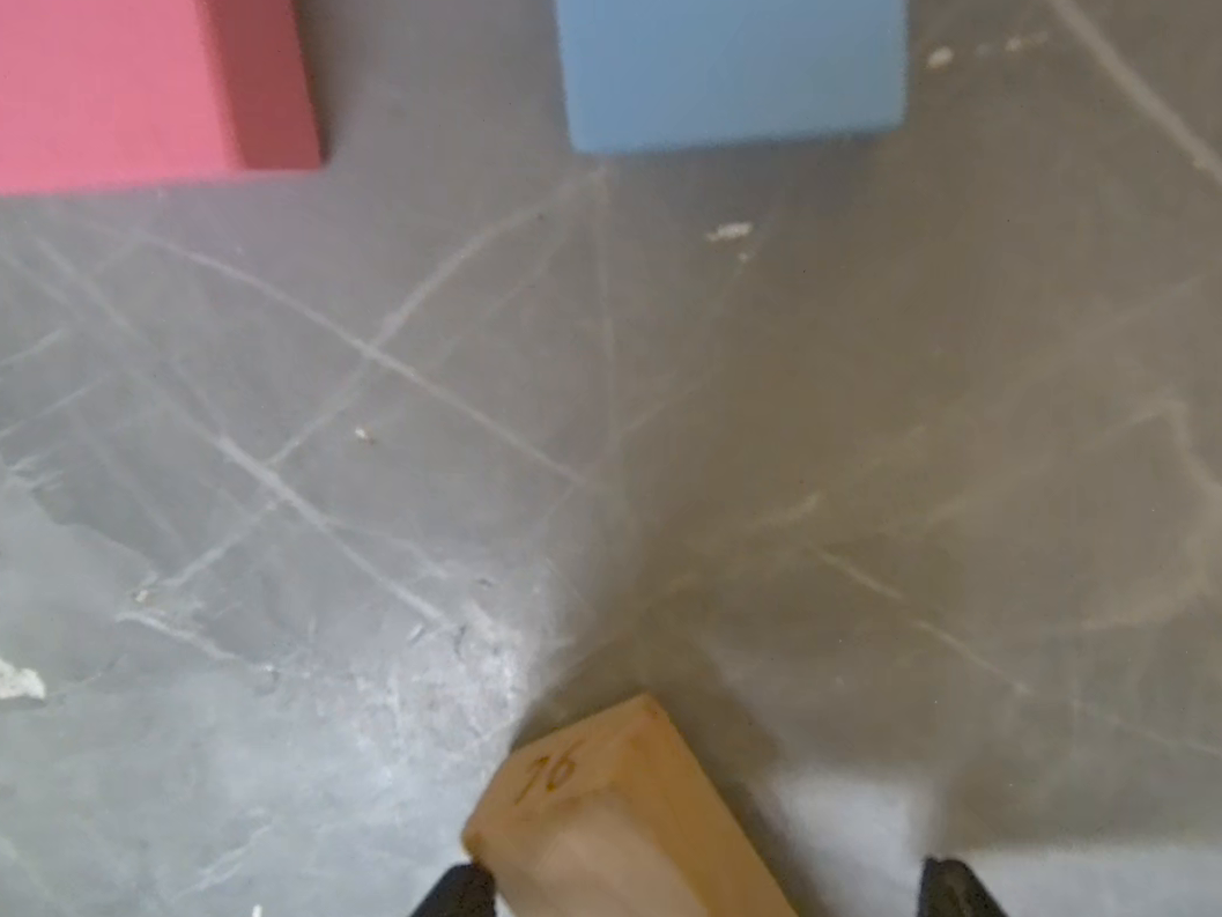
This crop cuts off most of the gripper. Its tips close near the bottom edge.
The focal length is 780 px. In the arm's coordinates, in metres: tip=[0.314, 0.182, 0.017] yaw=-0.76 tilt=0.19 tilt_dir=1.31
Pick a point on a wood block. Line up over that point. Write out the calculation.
Wood block: pixel (604, 833)
Going straight down, the gripper lands at: (697, 903)
Gap right in the image: about -0.010 m
Gap up in the image: about 0.014 m
Image right, in the arm's axes = (cos(yaw), sin(yaw)) = (cos(-0.76), sin(-0.76)) = (0.725, -0.689)
Image up, in the arm's axes = (-sin(yaw), cos(yaw)) = (0.689, 0.725)
Move = gap right * image right + gap up * image up = -0.010 * (0.725, -0.689) + 0.014 * (0.689, 0.725) = (0.002, 0.017) m
New position = tip + move = (0.314, 0.182) + (0.002, 0.017) = (0.316, 0.199) m
Length of the move = sqrt(0.002^2 + 0.017^2) = 0.017 m
Already lined up (within 0.02 m)? 0.017 < 0.02, so yes
